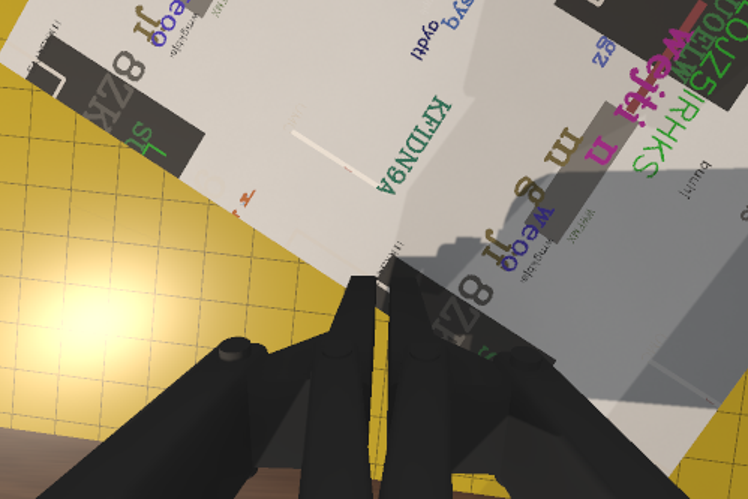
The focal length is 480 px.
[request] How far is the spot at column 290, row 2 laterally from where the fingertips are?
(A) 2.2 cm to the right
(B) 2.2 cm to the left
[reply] B
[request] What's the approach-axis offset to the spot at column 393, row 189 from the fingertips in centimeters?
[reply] 1.5 cm
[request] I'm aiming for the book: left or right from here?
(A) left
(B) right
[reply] B
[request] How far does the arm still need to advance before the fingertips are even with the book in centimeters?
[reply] 1.7 cm
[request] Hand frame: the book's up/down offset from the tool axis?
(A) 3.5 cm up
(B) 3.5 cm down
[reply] A
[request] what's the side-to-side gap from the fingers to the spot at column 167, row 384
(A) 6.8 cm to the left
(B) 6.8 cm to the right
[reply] A
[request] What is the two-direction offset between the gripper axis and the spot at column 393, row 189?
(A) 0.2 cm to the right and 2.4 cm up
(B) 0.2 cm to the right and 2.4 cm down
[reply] A
